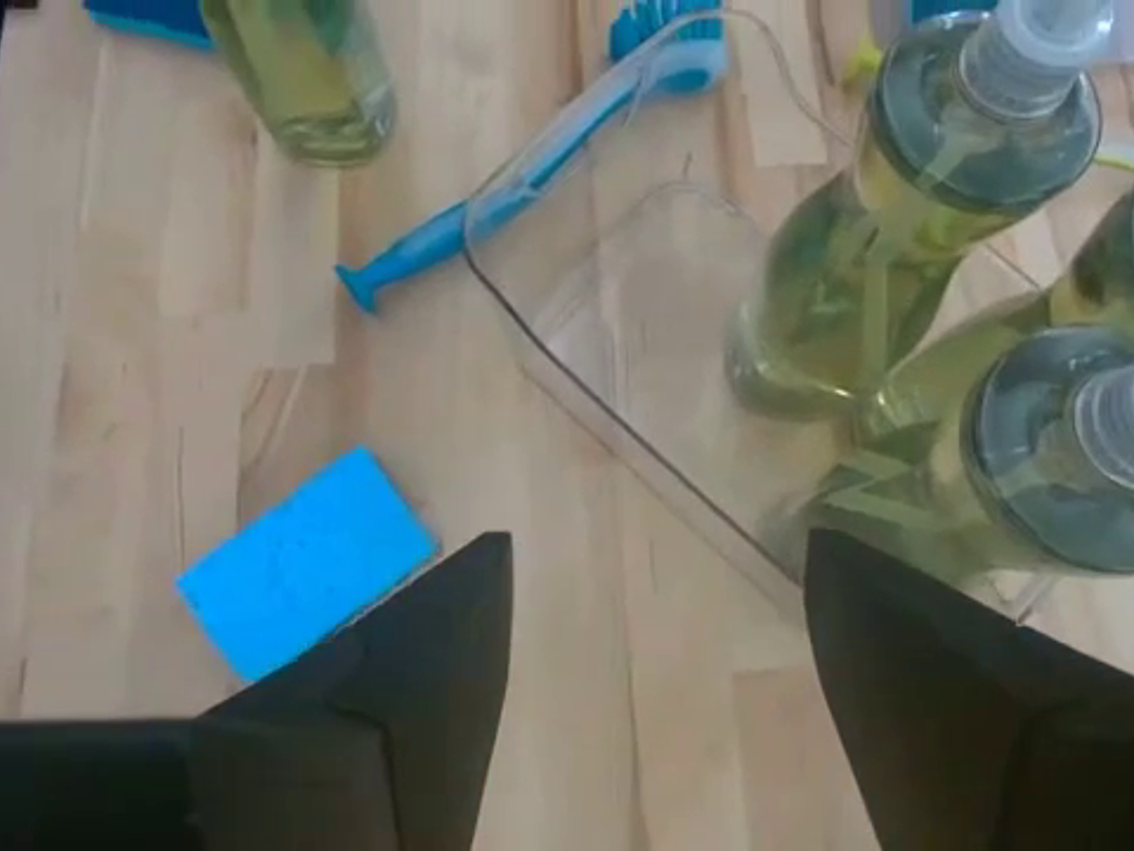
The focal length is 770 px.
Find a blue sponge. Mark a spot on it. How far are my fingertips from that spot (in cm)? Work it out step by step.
Where the fingertips would meet: pixel (668, 561), depth ~ 10.9 cm
Blue sponge: pixel (341, 544), depth ~ 35.1 cm
Forward = object depth - fingertip depth = 35.1 - 10.9 = 24.2 cm
Right of the fingertips ~ -12.6 cm
Down from the fingertips ~ 3.4 cm
Distance = sqrt(forward**2 + right**2 + down**2) = sqrt(24.2**2 + (-12.6)**2 + 3.4**2) = 27.5 cm
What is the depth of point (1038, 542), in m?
0.18
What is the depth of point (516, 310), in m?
0.40
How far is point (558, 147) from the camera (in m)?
0.41
